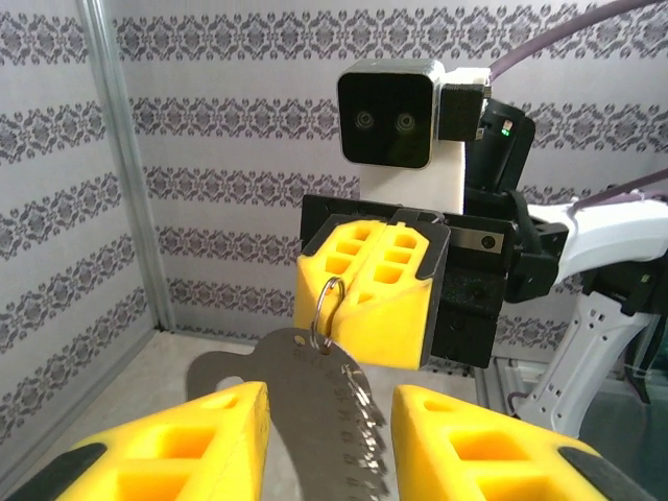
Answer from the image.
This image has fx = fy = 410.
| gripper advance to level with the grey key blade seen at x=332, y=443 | 1.7cm |
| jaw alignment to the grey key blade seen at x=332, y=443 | Right 0.1cm; down 3.4cm |
